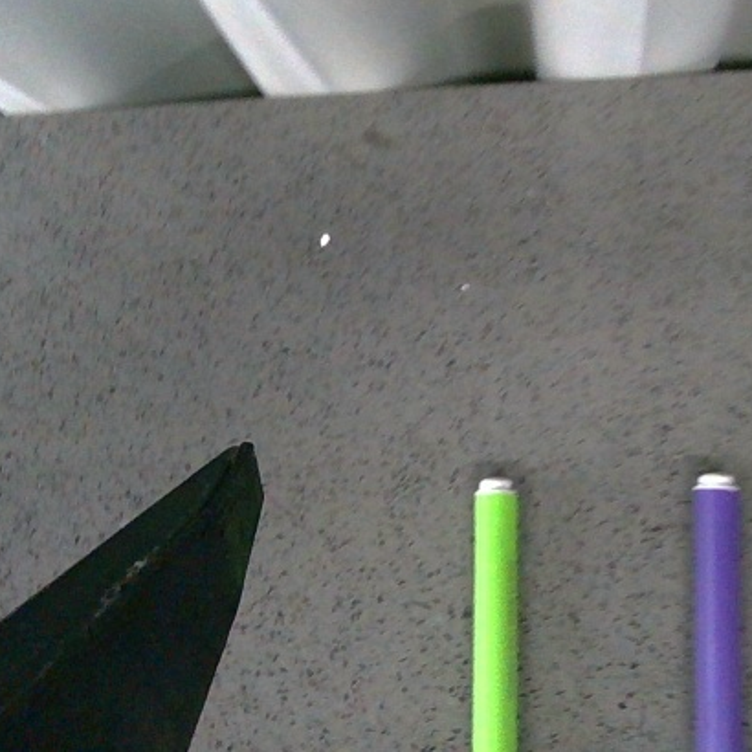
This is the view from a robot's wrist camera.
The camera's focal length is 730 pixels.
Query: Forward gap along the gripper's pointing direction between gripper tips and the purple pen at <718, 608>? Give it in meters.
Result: Around 0.087 meters
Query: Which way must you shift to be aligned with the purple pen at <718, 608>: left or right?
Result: Right
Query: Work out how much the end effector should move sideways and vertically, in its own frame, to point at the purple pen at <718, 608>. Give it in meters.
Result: Right 0.072 meters, then down 0.137 meters
